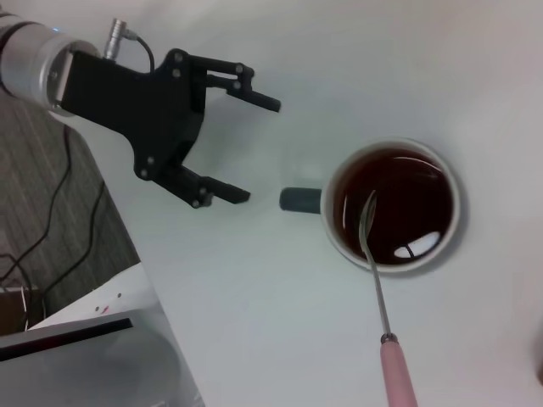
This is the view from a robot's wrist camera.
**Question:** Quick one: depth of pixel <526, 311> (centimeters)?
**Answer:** around 34.7 cm

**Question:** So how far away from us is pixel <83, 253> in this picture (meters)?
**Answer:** around 1.477 m

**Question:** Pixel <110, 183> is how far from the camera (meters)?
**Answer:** around 0.453 m

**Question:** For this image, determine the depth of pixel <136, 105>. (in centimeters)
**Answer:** around 32.3 cm

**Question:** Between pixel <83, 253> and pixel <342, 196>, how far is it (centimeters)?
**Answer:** around 126.8 cm

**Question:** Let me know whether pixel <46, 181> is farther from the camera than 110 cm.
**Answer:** yes

